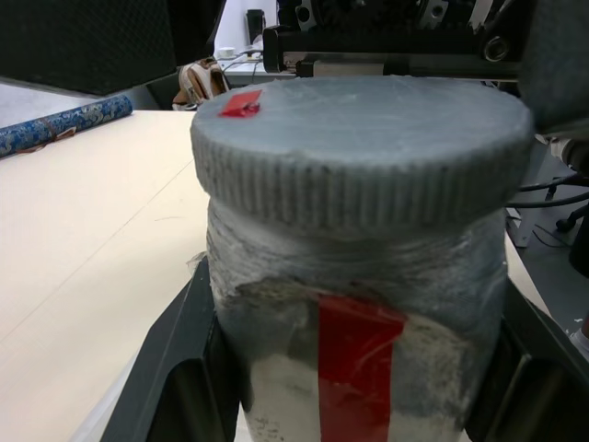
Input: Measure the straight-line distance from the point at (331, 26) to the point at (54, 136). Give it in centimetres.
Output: 74.7 centimetres.
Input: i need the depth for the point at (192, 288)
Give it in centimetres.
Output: 7.2 centimetres.
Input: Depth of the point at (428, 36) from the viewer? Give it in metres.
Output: 0.092 metres.
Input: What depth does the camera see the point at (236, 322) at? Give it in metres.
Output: 0.061 metres.
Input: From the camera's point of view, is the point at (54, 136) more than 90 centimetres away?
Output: No.
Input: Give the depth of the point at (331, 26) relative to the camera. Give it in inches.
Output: 3.8 inches.
